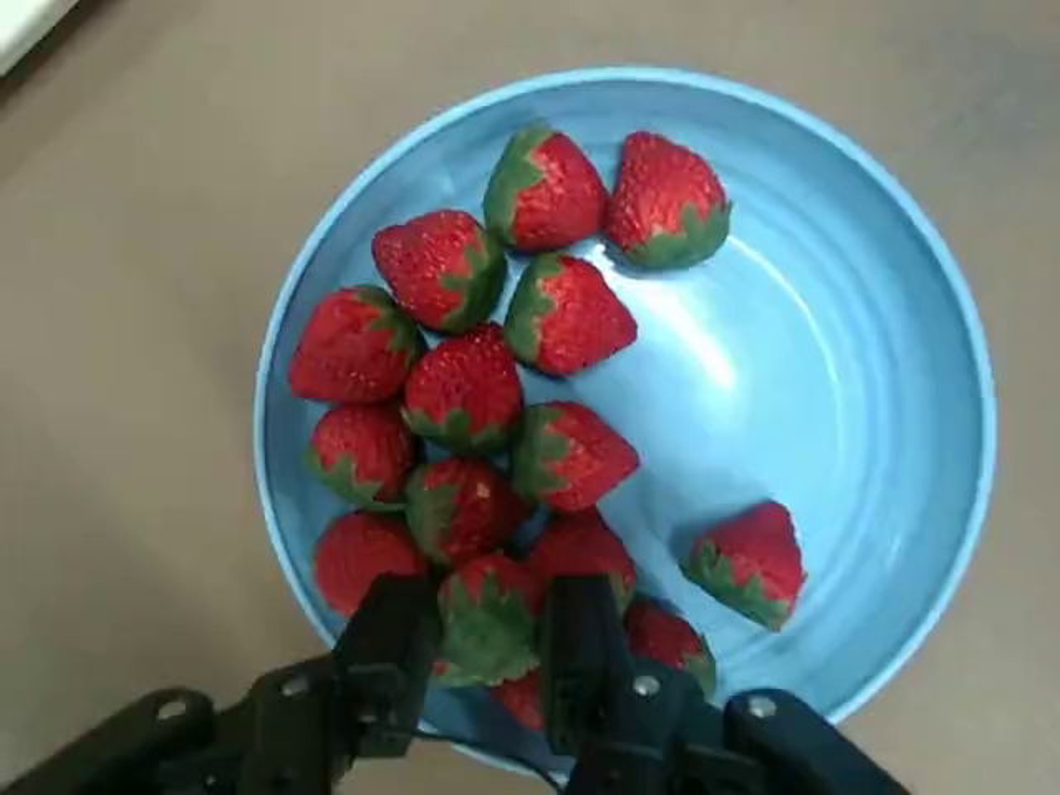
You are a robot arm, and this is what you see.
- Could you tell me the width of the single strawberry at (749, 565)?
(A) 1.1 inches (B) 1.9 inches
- A
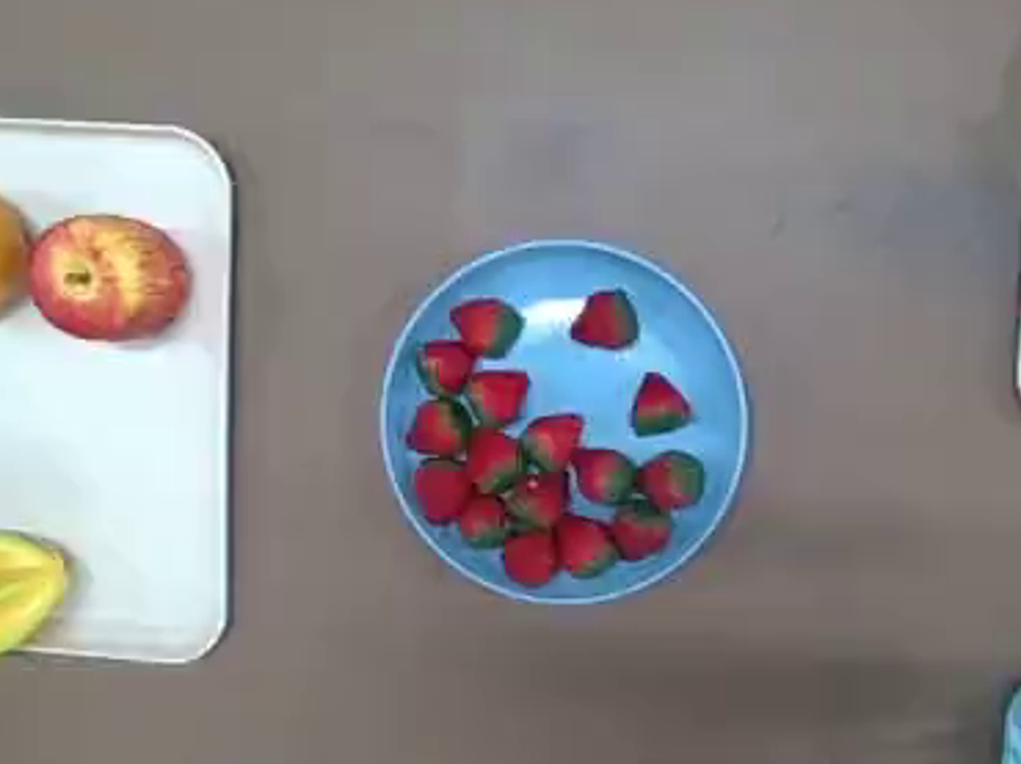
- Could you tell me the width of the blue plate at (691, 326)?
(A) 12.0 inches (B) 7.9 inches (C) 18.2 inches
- B
